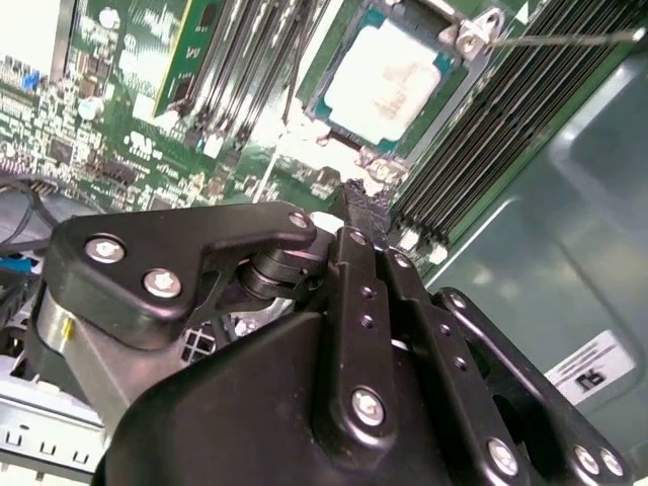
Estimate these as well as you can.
What's the cpu's width?
Answer:
Side to side, the width of the cpu is about 4.3cm.
what is distance between the green motherboard at (x=132, y=132) and the cpu at (x=389, y=76)
Answer:
A string stretched from the green motherboard to the cpu would measure 13.4cm.
